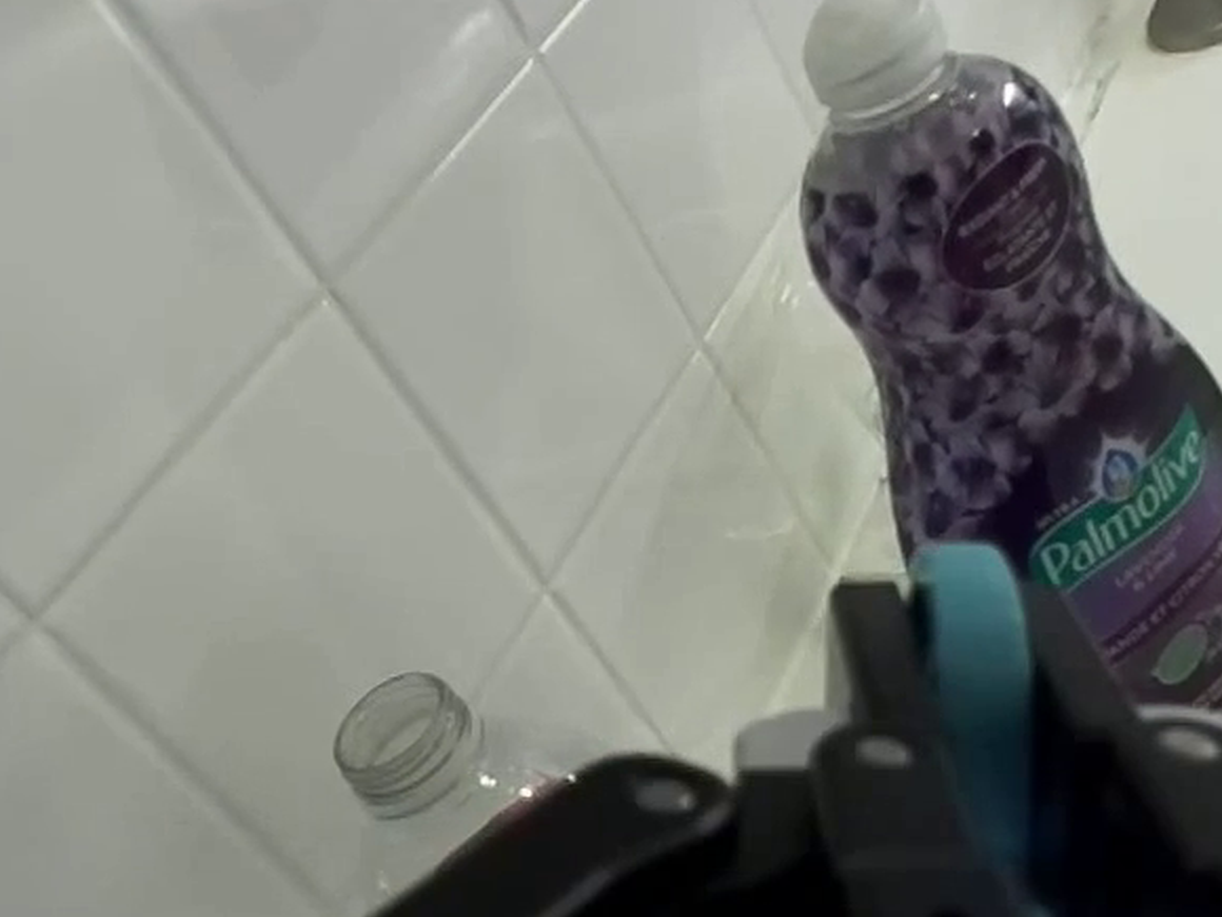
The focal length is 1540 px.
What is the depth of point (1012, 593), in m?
0.157
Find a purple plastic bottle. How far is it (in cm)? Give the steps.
Pixel: (1067, 458)
Opposite edges: (881, 400), (1158, 312)
Size in the image = sqrt((1158 - 881)**2 + (400 - 312)**2) = 291 px
Actual size ~ 7.1 cm
Depth = focal length * actual size / size in the image = 1540 * 7.1 / 291 = 37.6 cm
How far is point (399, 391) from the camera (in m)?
0.410
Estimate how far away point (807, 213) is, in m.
0.350
